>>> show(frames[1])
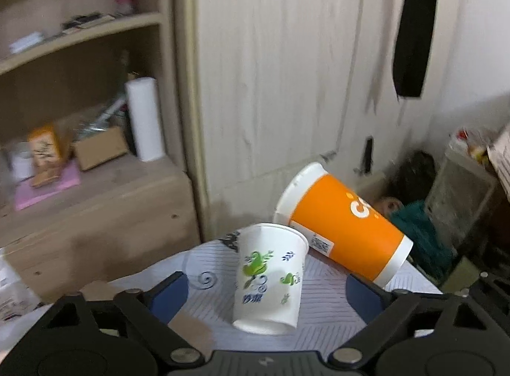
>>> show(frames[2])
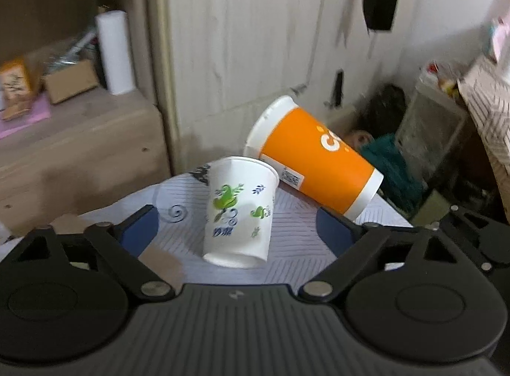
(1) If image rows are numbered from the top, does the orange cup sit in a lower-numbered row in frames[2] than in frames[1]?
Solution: yes
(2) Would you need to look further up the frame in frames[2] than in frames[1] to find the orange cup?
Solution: yes
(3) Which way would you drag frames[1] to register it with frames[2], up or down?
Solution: up
